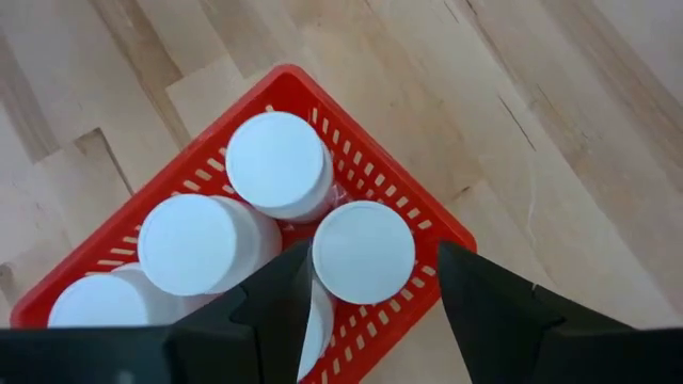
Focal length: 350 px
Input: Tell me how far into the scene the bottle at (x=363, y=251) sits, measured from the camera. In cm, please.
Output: It's 11.9 cm away.
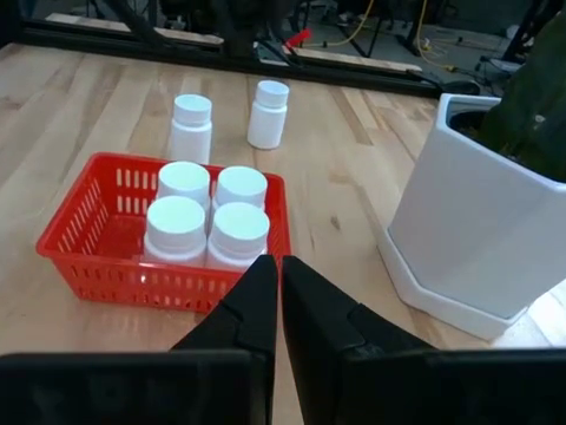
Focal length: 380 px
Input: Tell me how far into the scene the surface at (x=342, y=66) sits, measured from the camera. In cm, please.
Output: It's 69.1 cm away.
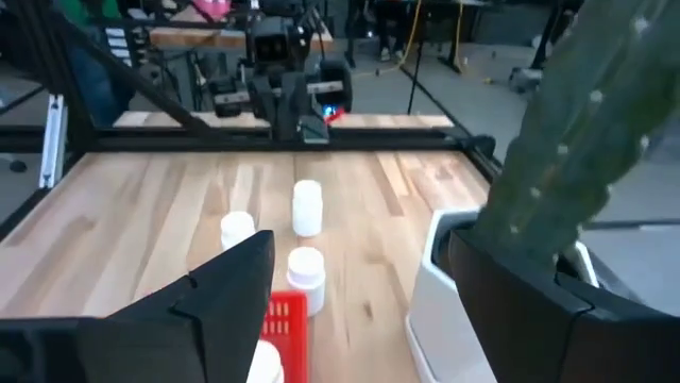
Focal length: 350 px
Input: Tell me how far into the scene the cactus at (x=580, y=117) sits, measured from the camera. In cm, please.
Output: It's 18.6 cm away.
